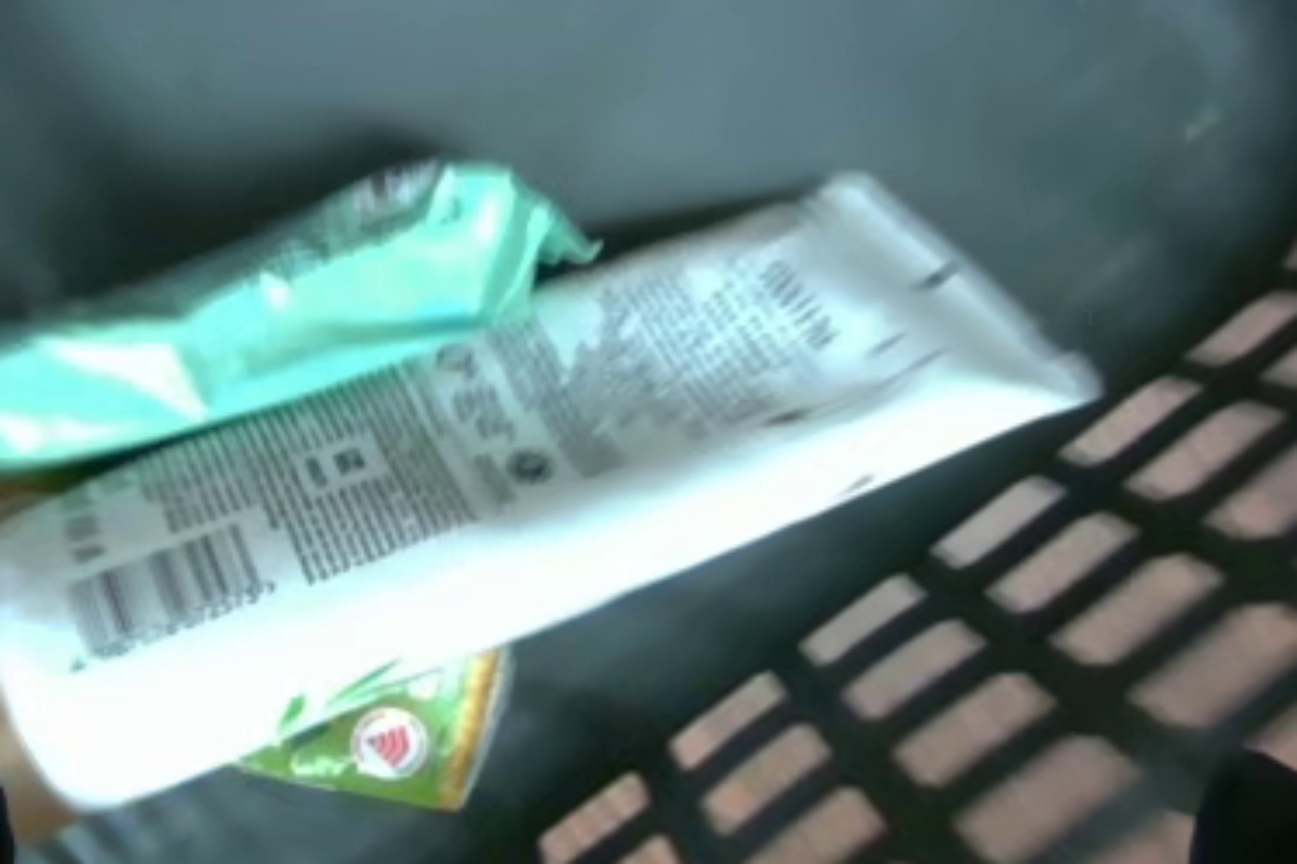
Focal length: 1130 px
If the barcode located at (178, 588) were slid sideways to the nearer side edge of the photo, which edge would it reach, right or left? Left
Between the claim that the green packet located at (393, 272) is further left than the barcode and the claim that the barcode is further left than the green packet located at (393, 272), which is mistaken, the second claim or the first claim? The first claim
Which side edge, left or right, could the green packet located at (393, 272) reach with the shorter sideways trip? Left
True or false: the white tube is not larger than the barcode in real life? False
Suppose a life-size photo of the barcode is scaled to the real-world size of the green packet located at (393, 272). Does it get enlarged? Yes
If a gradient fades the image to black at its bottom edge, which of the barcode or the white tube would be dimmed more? The barcode
